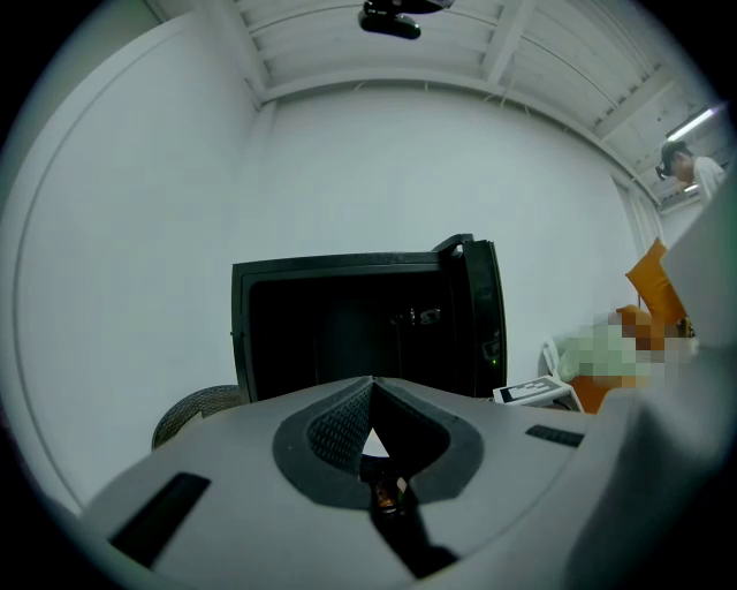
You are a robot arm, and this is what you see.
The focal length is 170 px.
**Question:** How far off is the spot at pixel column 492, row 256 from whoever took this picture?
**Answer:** approx. 22 cm

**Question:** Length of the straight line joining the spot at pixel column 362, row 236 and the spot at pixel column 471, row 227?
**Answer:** approx. 57 cm

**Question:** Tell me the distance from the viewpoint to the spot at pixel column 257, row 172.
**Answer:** approx. 82 cm

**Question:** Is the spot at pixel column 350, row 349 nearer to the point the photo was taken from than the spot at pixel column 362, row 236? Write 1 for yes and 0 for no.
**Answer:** 1

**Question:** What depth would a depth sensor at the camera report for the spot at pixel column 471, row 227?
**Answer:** approx. 81 cm

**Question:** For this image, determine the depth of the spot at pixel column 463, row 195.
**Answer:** approx. 82 cm

